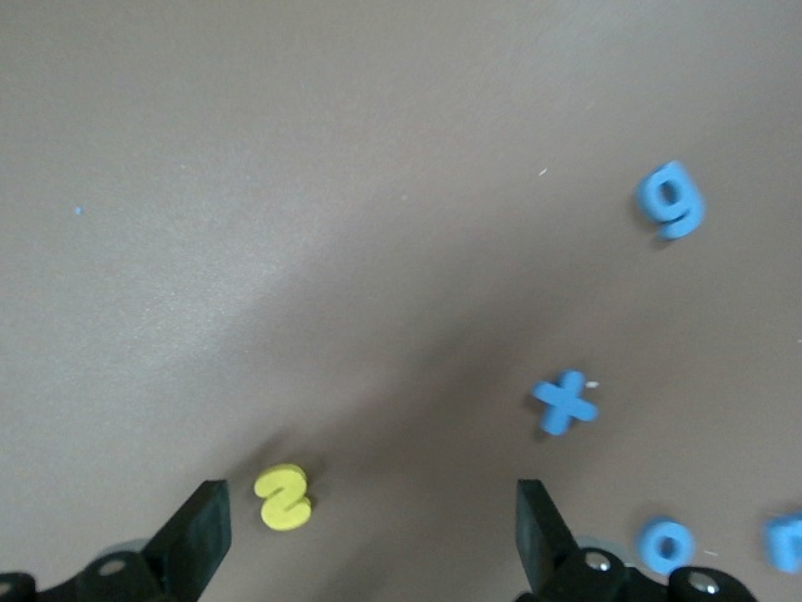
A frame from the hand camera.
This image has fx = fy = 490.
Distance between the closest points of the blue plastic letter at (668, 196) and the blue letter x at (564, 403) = 7.9 cm
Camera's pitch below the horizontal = 81 deg
